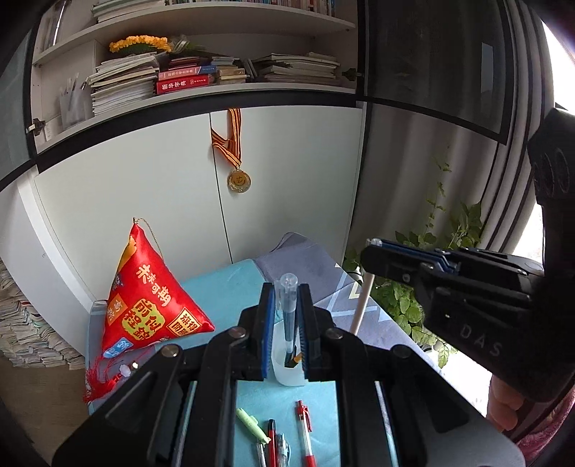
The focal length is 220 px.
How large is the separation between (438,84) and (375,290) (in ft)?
2.186

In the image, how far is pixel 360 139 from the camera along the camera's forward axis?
73.3 cm

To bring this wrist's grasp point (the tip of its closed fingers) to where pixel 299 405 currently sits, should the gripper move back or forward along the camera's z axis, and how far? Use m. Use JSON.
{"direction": "forward", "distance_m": 0.110}

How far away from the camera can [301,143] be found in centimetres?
62.8

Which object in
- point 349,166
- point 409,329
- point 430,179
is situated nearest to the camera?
point 409,329

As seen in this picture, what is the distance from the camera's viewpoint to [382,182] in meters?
0.798

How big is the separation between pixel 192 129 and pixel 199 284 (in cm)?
36.0

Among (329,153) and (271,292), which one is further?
(329,153)

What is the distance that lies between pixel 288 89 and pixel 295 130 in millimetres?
128

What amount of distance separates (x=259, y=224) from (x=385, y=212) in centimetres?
50.3

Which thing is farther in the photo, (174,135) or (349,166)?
(349,166)

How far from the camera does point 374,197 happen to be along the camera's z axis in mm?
861

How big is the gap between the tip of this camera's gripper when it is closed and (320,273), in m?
0.337

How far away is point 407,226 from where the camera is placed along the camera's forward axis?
746 millimetres

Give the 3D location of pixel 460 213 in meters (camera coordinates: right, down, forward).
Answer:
(0.541, -0.067, 0.540)

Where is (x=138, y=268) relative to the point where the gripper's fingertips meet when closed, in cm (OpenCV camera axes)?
(-20.9, 1.3, 12.4)

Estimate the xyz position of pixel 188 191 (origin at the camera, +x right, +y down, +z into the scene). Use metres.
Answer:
(-0.263, -0.113, 0.530)

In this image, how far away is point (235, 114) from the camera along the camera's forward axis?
48.2cm

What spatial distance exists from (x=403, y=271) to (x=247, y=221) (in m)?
0.608

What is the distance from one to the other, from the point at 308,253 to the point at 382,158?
0.527 m

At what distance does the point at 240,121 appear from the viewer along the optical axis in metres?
0.501

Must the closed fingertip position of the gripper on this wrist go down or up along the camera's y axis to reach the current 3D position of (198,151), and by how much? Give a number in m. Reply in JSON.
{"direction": "up", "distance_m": 0.243}

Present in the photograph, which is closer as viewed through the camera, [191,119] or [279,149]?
[191,119]

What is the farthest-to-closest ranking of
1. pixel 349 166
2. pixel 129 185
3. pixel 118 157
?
1. pixel 349 166
2. pixel 129 185
3. pixel 118 157

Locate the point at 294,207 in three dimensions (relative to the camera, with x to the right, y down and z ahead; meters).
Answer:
(0.019, -0.093, 0.746)

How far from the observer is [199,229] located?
0.606 meters

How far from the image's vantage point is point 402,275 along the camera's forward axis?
4.31 inches
